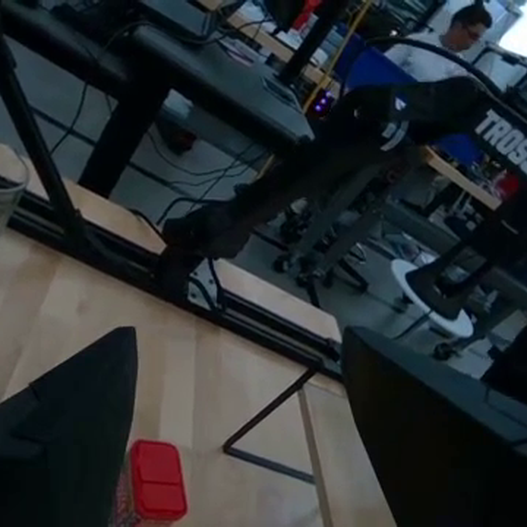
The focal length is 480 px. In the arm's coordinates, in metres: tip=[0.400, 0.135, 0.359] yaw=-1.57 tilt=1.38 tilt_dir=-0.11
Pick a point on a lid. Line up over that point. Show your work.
Lid: at (158, 495)
Spot straight below the gripper: below the image
Offset right in the image: about 0.111 m
Offset up in the image: about 0.141 m
Image right, in the arm's axes = (cos(yaw), sin(yaw)) = (cos(-1.57), sin(-1.57)) = (0.001, -1.000)
Image up, in the arm's axes = (-sin(yaw), cos(yaw)) = (1.000, 0.001)
Move = offset right * image right + offset up * image up = 0.111 * (0.001, -1.000) + 0.141 * (1.000, 0.001) = (0.141, -0.111) m
Goal = tip + move = (0.400, 0.135) + (0.141, -0.111) = (0.541, 0.024) m
Length of the move = sqrt(0.141^2 + (-0.111)^2) = 0.179 m
Lined up already (within 0.02 m)? 0.179 >= 0.02, so no
